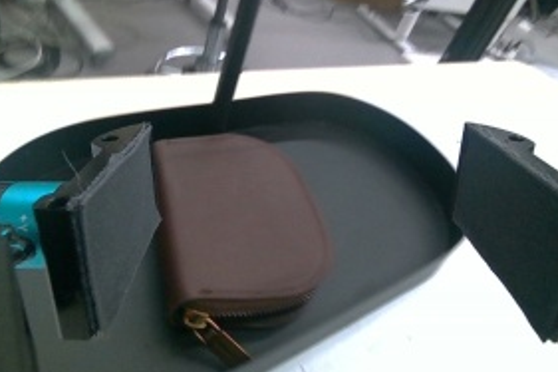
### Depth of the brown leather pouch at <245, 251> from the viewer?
~204 mm

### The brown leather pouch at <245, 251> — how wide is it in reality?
~86 mm

